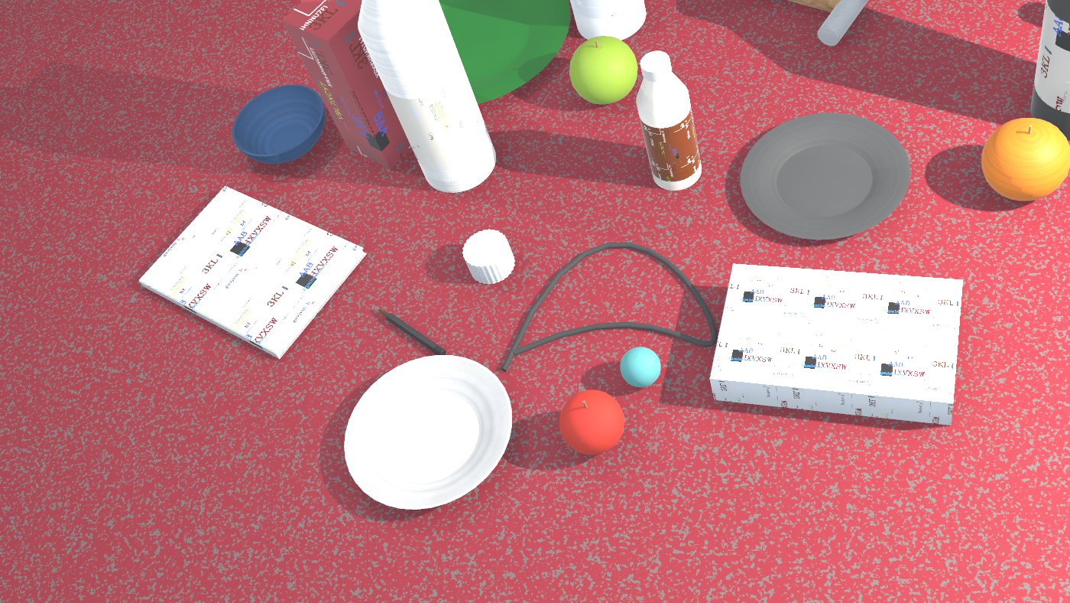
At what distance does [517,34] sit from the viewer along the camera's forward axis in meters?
1.529

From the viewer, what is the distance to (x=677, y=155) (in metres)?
1.284

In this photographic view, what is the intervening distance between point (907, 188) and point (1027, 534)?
1.256ft

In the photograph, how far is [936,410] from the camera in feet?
3.549

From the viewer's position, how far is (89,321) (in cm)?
141.7

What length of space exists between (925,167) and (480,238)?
478 millimetres

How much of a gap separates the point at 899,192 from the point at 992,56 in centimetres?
22.7

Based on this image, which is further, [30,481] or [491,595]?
[30,481]

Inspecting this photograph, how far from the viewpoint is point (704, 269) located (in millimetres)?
1259

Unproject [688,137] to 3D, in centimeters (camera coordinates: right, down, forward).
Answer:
(16.1, -17.3, 127.3)

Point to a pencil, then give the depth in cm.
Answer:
(413,333), 128.7 cm

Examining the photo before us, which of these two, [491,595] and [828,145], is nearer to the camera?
[491,595]

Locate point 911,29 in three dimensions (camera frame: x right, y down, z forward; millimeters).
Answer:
(432, -312, 1387)

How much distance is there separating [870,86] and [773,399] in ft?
1.390

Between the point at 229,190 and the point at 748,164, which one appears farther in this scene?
the point at 229,190

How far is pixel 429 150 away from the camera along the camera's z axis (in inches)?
53.02

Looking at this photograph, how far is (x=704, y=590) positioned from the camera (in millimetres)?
1061

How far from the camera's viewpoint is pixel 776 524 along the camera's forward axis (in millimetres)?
1081

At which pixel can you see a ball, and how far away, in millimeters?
(640,366), 1165 millimeters
